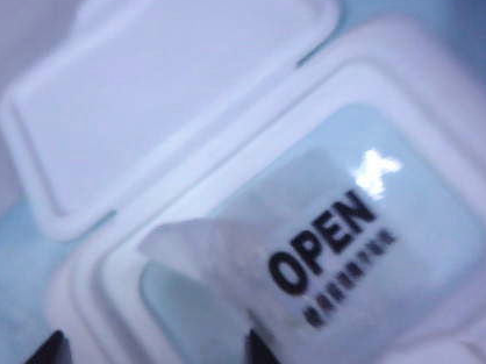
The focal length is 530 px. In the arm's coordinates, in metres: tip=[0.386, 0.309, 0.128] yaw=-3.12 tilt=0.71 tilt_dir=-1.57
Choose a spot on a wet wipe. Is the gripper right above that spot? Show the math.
Wet wipe: pixel (212, 254)
Where the gripper would land: (169, 302)
Error right in the picture ≈ 0.010 m
Error up in the picture ≈ 0.013 m
Picture right, in the arm's axes = (cos(yaw), sin(yaw)) = (cos(-3.12), sin(-3.12)) = (-1.000, -0.022)
Picture up, in the arm's axes = (-sin(yaw), cos(yaw)) = (0.022, -1.000)
Move = error right · picture right + error up · picture up = 0.010 · (-1.000, -0.022) + 0.013 · (0.022, -1.000) = (-0.010, -0.013) m
New position = tip + move = (0.386, 0.309) + (-0.010, -0.013) = (0.376, 0.296) m
Distance to move = √((-0.010)² + (-0.013)²) = 0.016 m
Lined up (within 0.02 m)? 0.016 < 0.02, so yes
